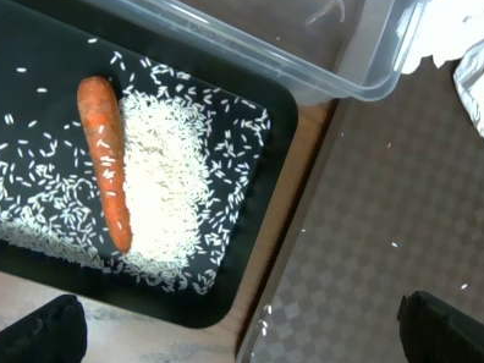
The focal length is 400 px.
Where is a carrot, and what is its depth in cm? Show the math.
Pixel: (97, 102)
Endpoints: (91, 77), (130, 243)
Span in the image = √((130 - 91)² + (243 - 77)²) = 171 px
Physical span ≈ 12.3 cm
Depth = focal length × physical span / span in the image = 400 × 12.3 / 171 = 28.8 cm
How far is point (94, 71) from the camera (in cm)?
30.1
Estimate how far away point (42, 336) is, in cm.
7.6
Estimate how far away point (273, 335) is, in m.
0.329
